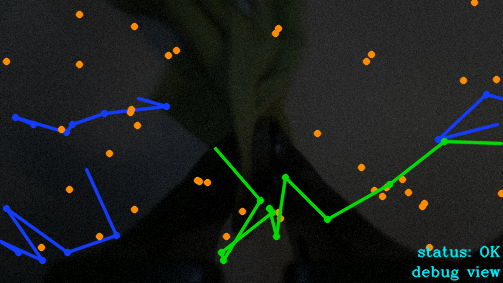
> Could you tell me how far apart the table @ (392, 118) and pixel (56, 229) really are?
32.0 centimetres
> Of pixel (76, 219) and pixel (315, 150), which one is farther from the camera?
Pixel (76, 219)
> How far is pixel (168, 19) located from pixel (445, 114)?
21.8 centimetres
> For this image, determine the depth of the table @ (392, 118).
15.6 centimetres
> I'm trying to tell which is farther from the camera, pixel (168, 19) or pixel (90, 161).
Pixel (90, 161)
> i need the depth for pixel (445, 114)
15.1 centimetres
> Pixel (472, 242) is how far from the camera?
15.7 centimetres
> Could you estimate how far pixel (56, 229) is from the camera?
20.9 centimetres
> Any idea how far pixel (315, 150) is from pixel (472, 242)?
13.5 centimetres
